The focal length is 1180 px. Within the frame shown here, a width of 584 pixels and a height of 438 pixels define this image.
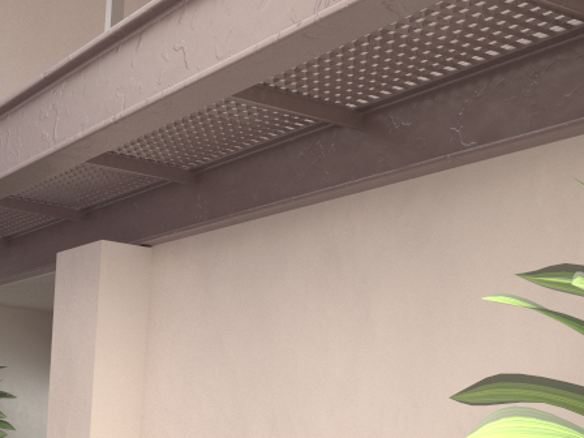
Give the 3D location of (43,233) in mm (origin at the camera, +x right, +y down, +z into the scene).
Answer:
(-1010, 54, 4976)

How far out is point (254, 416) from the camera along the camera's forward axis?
340 cm

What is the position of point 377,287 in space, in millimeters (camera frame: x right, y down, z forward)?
(210, 166, 3015)

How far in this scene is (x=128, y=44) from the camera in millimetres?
2719

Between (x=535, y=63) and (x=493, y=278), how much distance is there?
43cm

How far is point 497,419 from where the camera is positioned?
1374 millimetres

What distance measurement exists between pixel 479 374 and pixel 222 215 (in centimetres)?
128

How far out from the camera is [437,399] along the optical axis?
8.99ft

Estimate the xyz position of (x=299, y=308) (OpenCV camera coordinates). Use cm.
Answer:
(2, 24, 330)

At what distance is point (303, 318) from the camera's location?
327 centimetres

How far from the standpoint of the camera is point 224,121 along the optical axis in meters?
3.35

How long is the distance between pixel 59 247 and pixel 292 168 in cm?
169

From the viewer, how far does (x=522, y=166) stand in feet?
8.75

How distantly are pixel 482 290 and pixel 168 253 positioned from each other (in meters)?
1.56

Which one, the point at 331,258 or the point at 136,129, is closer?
the point at 136,129

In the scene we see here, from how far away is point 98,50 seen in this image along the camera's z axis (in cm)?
283

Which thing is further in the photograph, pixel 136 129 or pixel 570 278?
pixel 136 129

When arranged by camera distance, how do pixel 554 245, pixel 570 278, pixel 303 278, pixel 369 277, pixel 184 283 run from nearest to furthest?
pixel 570 278 < pixel 554 245 < pixel 369 277 < pixel 303 278 < pixel 184 283

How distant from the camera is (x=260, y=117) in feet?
10.8

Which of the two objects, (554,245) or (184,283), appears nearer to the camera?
(554,245)

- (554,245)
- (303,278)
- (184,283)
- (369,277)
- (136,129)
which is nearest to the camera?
(554,245)

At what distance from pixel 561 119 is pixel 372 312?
684 millimetres

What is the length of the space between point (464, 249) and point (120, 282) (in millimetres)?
1602
